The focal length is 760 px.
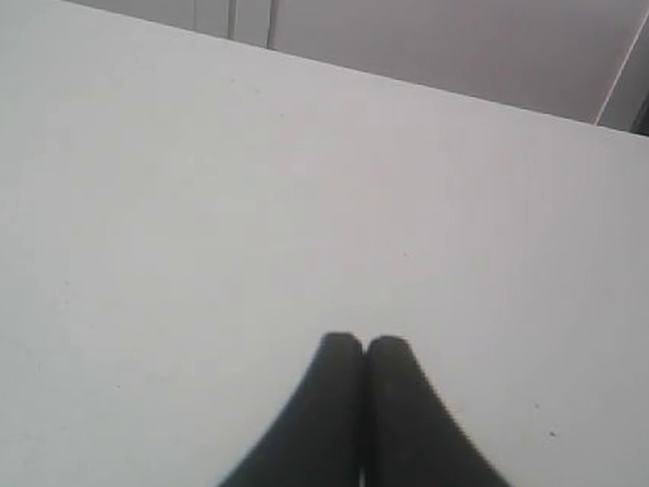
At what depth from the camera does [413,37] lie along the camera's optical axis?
3.110 ft

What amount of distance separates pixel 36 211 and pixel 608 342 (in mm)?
403

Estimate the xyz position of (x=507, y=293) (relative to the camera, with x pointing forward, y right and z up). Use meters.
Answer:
(0.533, 0.129, -0.035)

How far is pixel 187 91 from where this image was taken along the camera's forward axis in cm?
66.2

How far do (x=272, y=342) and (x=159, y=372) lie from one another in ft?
0.227

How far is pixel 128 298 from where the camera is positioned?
19.67 inches

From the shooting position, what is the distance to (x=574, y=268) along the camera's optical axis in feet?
1.824

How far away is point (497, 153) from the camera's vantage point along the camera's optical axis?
0.645 metres

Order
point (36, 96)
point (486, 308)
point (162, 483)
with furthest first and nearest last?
point (36, 96)
point (486, 308)
point (162, 483)

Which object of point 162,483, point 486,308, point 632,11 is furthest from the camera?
point 632,11

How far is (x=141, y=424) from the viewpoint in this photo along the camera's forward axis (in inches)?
17.30

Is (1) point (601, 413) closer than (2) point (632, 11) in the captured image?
Yes

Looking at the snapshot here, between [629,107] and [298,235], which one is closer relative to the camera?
[298,235]

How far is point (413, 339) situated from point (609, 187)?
248 millimetres

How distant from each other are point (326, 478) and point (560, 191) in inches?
22.67

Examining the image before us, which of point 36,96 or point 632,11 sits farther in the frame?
point 632,11

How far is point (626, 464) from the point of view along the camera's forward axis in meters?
0.448

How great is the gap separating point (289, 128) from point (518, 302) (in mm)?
244

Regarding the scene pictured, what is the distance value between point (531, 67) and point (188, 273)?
0.584 metres

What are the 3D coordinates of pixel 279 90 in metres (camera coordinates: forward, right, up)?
(0.679, -0.040, 0.138)

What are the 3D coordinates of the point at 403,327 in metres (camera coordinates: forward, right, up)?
(0.503, 0.052, -0.055)

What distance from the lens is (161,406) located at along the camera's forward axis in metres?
0.449

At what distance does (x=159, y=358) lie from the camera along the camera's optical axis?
18.54 inches
